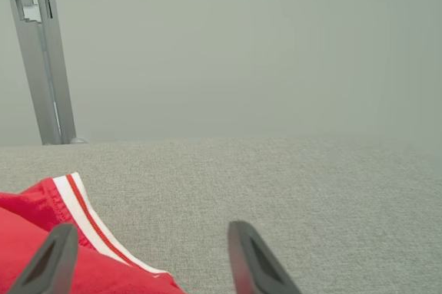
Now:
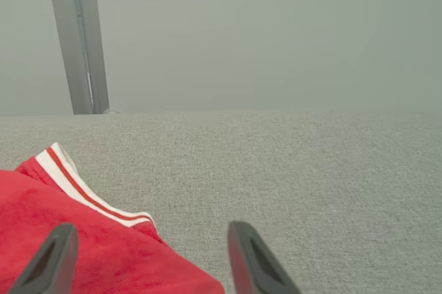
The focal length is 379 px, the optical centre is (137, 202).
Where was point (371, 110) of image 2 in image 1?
[304, 135]
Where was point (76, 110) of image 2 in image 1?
[44, 140]
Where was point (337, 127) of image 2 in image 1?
[273, 151]
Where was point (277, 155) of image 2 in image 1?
[218, 177]
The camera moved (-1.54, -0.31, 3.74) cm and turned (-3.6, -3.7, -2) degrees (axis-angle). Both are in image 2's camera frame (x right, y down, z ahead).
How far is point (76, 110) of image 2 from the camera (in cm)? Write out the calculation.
Same point in image 1: (44, 140)
Lens distortion: small
Without the rotation = (44, 140) rotated by (3.6, 3.7, 2) degrees = (71, 113)
Shift in x = 71 - 76 = -5 px, too small to triangulate
Depth ~ 73.8 cm
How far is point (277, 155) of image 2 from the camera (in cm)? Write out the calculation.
Same point in image 1: (218, 177)
Lens distortion: small
Without the rotation = (218, 177) rotated by (3.6, 3.7, 2) degrees = (246, 156)
Shift in x = 246 - 277 = -31 px
Pixels from centre = 246 - 137 = 109 px
Depth = (focal length * move right - pixels from centre * move ahead) / shift = (379 * (-1.54) - 109 * 3.74) / (-31) = (-583.66 - 407.66) / (-31) = -991.32 / (-31) = 32.0 cm
